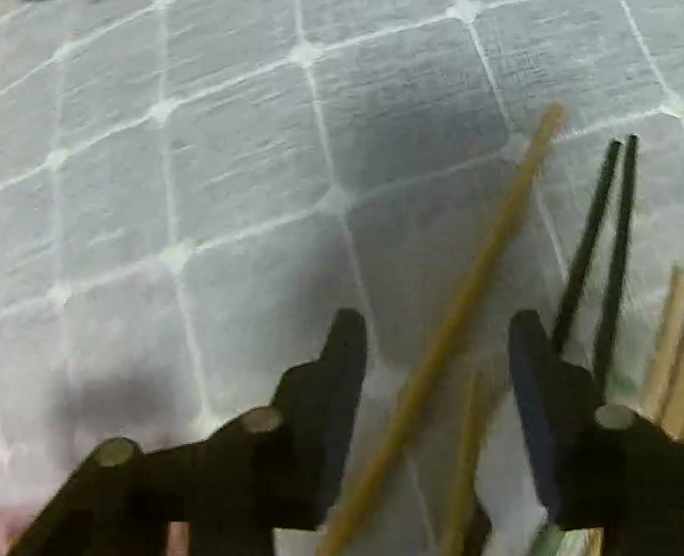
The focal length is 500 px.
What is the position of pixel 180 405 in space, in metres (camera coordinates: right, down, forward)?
(-0.067, 0.053, 0.192)

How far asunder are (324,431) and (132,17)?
25.2 cm

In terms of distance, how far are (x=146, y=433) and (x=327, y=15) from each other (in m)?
0.201

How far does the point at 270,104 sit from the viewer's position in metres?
0.205

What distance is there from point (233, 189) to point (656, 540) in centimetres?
18.8

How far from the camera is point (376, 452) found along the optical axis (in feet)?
0.564

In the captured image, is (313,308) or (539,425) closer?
(539,425)

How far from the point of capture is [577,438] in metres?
0.074

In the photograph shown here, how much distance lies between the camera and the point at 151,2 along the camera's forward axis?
0.765 feet

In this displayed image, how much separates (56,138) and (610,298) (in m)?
0.273

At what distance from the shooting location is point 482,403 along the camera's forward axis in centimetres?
16.7

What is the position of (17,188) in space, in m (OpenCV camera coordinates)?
(-0.183, -0.040, 0.232)

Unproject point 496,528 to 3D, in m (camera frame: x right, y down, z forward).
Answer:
(0.050, 0.092, 0.157)

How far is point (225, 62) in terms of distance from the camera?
0.214 meters

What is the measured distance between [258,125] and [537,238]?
0.404 feet

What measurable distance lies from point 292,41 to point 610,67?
0.466ft

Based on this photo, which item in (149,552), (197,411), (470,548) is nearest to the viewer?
(149,552)

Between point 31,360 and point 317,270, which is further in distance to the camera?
point 31,360

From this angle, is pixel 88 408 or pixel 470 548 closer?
pixel 470 548

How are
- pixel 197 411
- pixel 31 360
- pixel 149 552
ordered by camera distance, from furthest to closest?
pixel 31 360 → pixel 197 411 → pixel 149 552

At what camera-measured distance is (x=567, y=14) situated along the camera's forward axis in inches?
7.12

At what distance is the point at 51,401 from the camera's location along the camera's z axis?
0.680 feet

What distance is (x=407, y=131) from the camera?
0.190m
